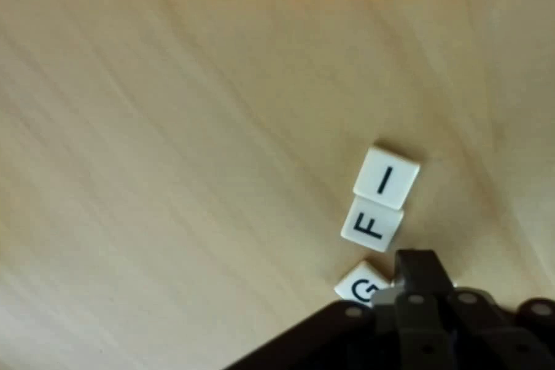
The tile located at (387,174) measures 19mm across.
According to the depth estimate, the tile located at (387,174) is 155mm from the camera.
